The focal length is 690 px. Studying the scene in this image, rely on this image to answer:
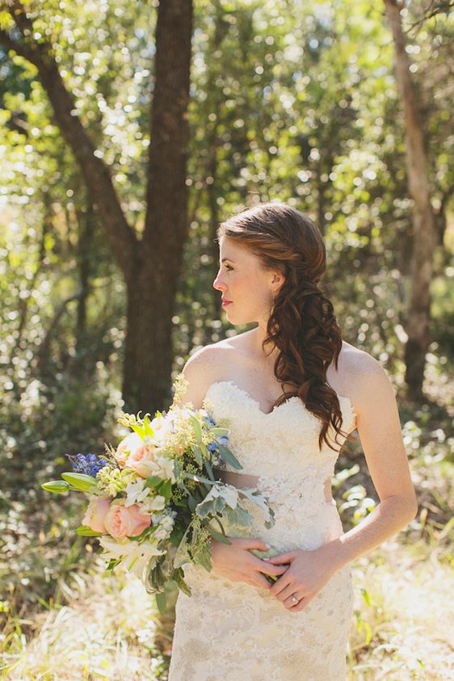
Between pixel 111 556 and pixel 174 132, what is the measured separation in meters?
5.19

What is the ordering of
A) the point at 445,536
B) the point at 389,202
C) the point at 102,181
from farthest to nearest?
the point at 389,202 > the point at 102,181 > the point at 445,536

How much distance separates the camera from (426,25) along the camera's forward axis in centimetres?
826

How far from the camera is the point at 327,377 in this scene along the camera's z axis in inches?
93.0

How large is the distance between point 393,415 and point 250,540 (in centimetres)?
62

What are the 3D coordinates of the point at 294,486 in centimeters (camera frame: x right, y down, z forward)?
(23, 49, 232)

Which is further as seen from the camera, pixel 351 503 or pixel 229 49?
pixel 229 49

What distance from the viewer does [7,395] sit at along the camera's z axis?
740 cm

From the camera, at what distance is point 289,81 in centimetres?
958

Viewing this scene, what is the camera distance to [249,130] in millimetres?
9172

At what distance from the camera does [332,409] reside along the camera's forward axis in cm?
226

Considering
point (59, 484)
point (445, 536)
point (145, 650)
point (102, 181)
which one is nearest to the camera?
point (59, 484)

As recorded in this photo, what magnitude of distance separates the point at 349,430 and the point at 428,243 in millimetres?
7368

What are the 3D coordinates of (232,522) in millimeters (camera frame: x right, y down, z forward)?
(15, 522, 1985)

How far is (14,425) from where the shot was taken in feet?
23.1

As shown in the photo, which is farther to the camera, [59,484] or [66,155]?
[66,155]

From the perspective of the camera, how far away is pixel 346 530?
516 centimetres

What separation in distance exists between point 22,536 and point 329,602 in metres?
3.62

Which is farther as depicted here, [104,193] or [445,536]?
[104,193]

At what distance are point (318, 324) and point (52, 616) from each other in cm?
269

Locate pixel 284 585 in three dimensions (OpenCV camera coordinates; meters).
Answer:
(0.17, 0.74, 2.08)

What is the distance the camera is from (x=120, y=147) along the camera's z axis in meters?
7.37

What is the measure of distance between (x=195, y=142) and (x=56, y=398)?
13.1 ft
